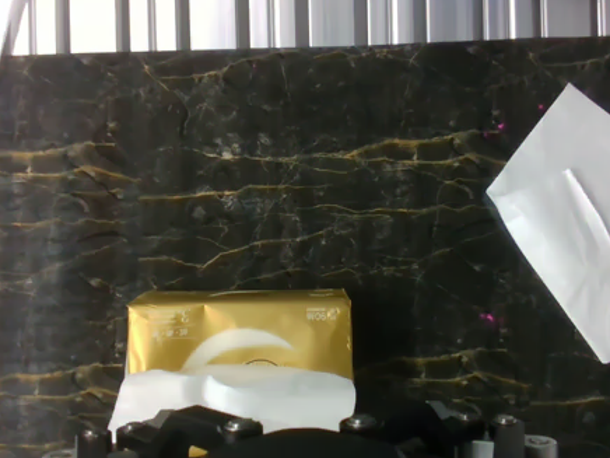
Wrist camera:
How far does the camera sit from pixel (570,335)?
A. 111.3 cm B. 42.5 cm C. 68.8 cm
B.
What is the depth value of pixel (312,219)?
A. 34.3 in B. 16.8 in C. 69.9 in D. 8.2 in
B.
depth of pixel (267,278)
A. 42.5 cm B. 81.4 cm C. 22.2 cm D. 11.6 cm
A.
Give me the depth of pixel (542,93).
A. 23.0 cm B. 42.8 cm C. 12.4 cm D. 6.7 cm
B.
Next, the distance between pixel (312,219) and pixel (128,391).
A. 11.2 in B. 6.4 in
B.
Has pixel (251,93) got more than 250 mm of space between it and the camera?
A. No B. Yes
B.
